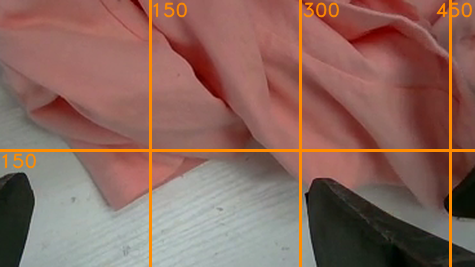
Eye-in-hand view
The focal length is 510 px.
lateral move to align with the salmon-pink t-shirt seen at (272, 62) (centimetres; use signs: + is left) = -5.3
